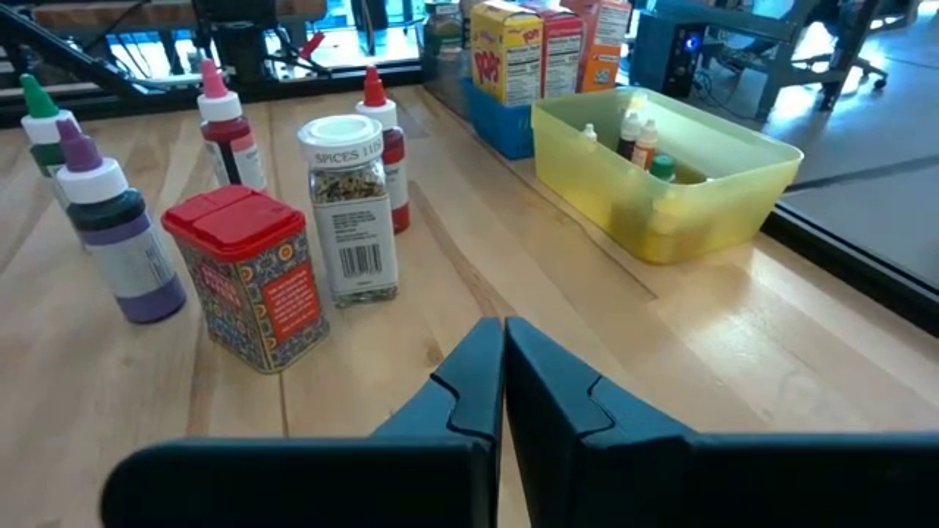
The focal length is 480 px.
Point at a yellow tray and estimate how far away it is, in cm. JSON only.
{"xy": [669, 220], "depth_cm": 31.3}
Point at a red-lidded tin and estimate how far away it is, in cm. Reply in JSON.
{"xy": [236, 229], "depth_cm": 22.3}
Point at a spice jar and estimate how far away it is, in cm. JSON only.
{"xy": [341, 138], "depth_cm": 24.4}
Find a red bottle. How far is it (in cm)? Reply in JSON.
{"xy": [376, 101], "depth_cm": 31.8}
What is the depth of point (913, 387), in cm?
24.8
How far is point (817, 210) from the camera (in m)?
2.023
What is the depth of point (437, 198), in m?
0.415
